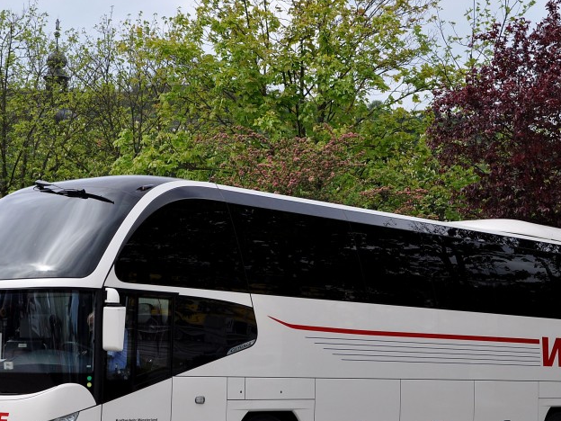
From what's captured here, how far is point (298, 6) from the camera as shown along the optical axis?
30565 mm

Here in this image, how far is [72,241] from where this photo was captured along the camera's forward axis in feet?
37.6

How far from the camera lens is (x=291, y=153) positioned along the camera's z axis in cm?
2390

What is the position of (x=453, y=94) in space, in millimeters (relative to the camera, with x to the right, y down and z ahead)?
(2990, -2010, 20785)

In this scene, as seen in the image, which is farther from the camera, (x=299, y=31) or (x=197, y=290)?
(x=299, y=31)

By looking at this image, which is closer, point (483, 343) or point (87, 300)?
point (87, 300)

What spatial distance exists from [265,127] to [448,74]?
5071mm

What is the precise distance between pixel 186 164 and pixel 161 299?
19400 mm

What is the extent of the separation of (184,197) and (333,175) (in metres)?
12.1

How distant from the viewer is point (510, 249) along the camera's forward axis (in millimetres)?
16267

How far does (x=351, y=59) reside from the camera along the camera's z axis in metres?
29.9

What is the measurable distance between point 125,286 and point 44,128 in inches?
988

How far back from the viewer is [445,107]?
827 inches

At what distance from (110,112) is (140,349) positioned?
26.6 meters

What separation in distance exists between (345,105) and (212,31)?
168 inches

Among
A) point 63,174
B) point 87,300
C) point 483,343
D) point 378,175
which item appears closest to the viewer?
point 87,300

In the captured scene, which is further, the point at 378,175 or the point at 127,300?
the point at 378,175

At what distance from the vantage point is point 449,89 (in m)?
24.0

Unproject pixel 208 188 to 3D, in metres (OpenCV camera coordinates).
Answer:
(-0.74, -0.23, 12.40)

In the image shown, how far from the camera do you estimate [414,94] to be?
31.0 m

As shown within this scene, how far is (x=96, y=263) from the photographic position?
440 inches

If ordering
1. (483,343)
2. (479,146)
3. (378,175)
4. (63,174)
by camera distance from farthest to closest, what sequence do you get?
(63,174) > (378,175) > (479,146) > (483,343)

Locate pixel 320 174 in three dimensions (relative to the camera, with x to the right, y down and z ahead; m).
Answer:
(0.78, -0.70, 23.57)
